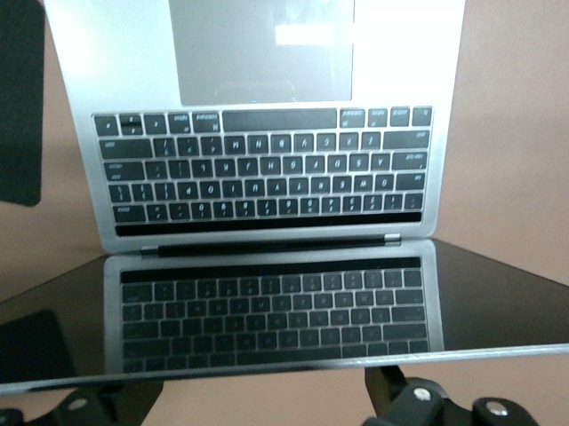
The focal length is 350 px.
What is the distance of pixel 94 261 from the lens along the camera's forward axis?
29.5 cm

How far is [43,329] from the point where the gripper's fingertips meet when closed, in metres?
0.112

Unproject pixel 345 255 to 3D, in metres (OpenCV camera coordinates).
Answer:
(0.048, 0.032, 0.286)

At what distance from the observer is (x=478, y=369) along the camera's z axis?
389 millimetres

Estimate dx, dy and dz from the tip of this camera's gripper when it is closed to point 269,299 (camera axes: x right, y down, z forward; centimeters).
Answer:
(0.0, -1.2, 4.3)

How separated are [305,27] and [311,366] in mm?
233

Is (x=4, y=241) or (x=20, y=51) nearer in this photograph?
(x=20, y=51)

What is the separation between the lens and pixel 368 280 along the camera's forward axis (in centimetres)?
23.3

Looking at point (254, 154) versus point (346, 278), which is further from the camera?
point (254, 154)

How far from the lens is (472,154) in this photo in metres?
0.304

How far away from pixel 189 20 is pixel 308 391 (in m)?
0.374

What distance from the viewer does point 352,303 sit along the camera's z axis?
7.86 inches

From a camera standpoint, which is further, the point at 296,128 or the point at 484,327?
the point at 296,128

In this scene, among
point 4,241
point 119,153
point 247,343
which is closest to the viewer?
point 247,343

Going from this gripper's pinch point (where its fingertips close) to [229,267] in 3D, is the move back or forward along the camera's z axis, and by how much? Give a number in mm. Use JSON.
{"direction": "forward", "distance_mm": 106}

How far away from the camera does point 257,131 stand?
0.917 feet

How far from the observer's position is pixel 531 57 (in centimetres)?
27.9

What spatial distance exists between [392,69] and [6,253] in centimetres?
36.4

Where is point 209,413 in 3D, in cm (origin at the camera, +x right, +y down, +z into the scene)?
(-8.7, 21.8, 38.0)

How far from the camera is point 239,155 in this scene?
0.284 m

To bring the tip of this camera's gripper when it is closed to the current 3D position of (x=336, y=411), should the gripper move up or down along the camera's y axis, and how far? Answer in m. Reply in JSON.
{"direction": "down", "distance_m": 0.162}

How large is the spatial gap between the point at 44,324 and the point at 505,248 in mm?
379

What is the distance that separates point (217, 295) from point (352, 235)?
148 millimetres

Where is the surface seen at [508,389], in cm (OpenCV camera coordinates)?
(26.1, 20.3, 40.2)

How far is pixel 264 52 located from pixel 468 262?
222 mm

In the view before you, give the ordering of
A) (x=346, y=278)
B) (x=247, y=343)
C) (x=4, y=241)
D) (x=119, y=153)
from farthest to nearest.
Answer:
(x=4, y=241) → (x=119, y=153) → (x=346, y=278) → (x=247, y=343)

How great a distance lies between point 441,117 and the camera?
28.6 cm
